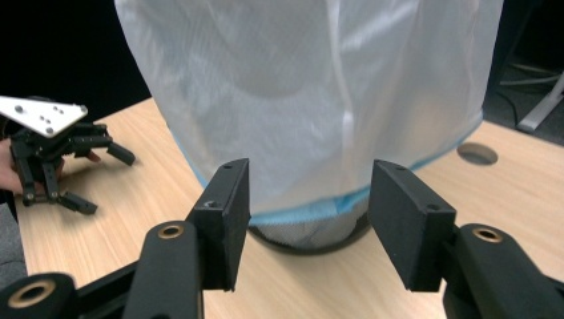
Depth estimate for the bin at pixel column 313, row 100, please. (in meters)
0.155 m
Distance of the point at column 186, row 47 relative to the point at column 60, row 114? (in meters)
0.285 m
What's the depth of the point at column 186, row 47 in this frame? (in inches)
6.0 in
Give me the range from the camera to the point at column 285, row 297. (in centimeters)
27.5 cm
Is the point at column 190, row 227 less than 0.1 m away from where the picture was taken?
yes
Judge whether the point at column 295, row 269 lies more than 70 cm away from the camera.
no
